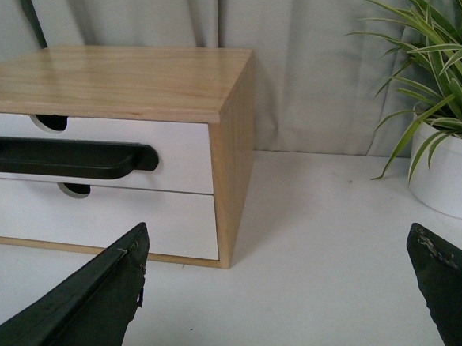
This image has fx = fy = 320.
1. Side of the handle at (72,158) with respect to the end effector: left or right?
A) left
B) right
A)
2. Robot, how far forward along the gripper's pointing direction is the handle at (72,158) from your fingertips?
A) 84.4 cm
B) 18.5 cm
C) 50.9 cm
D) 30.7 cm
B)
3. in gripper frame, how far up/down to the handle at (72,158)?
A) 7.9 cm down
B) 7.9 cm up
A)
